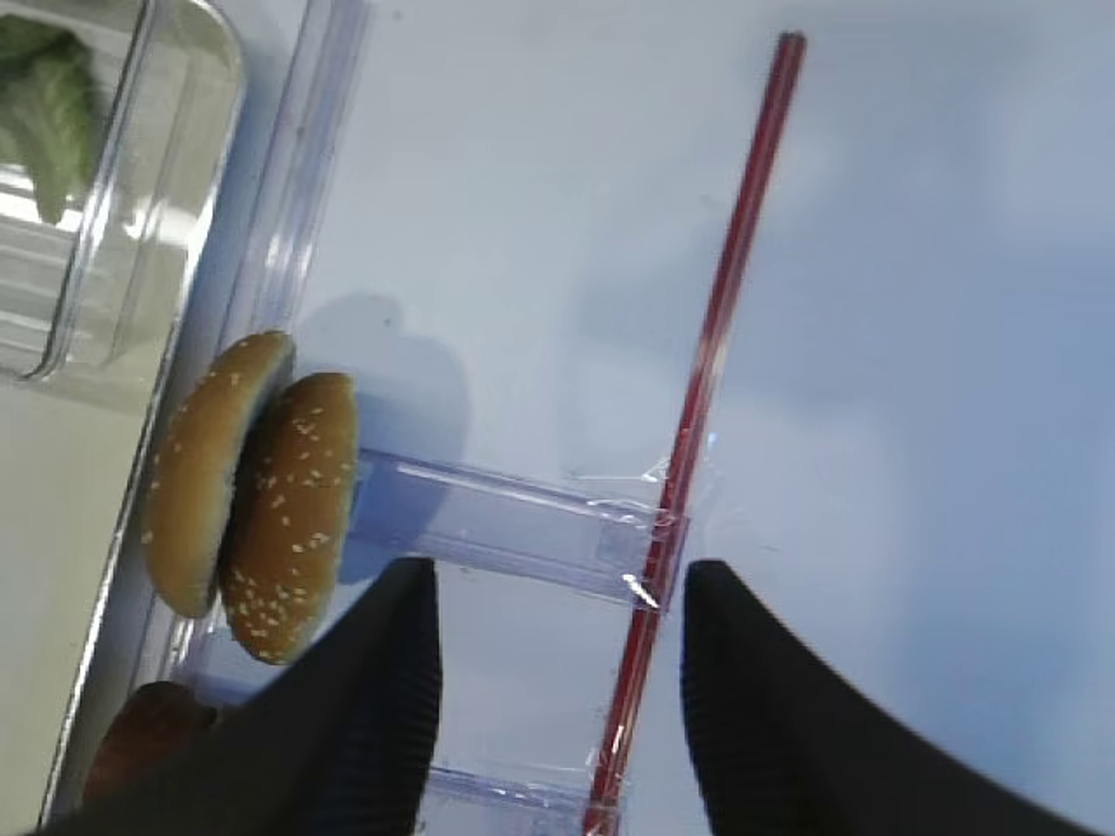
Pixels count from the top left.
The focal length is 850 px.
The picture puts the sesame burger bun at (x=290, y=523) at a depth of 23.6 cm.
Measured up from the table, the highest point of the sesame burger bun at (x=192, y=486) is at 9.1 cm.
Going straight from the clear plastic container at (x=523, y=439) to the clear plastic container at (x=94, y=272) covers 16.8 cm.
